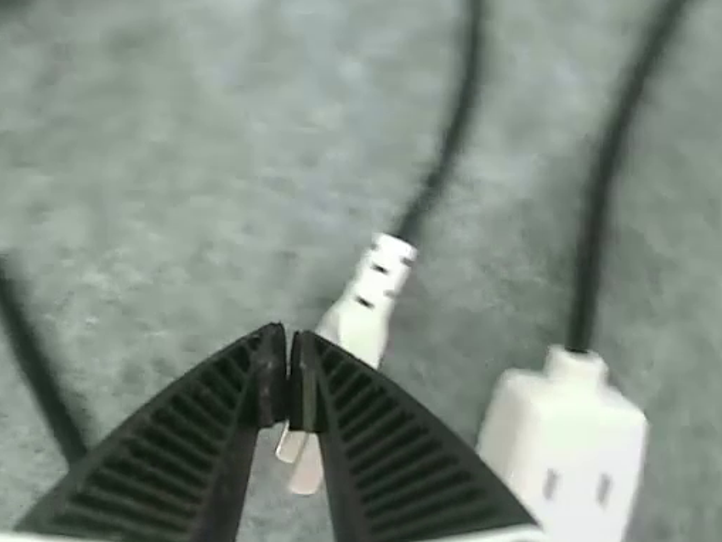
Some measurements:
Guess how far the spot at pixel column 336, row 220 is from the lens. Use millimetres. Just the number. 140
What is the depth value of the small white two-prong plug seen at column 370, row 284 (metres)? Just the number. 0.144
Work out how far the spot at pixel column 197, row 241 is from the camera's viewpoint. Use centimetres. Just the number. 13.6
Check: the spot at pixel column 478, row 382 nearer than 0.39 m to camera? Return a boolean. true
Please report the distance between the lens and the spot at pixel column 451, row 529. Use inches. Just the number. 3.3
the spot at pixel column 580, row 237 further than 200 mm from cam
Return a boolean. false
